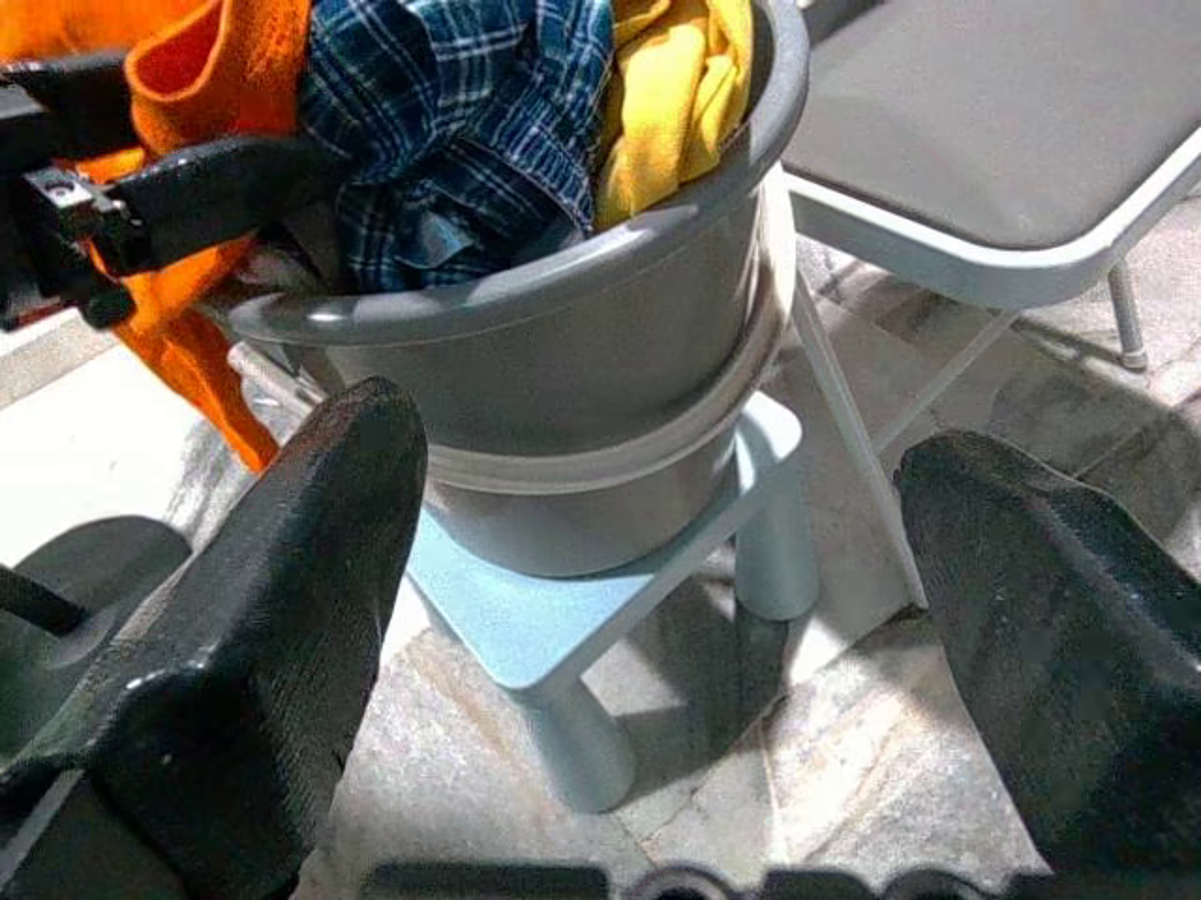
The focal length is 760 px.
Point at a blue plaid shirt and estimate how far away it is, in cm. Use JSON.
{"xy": [460, 104], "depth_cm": 25.9}
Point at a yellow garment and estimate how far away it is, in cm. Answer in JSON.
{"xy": [682, 79], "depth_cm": 26.7}
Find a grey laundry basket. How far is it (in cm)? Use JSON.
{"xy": [573, 351], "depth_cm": 29.7}
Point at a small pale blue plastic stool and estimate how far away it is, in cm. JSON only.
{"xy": [535, 632], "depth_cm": 53.9}
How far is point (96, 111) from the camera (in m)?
0.26
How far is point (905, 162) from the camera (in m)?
0.55
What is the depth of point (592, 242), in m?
0.27
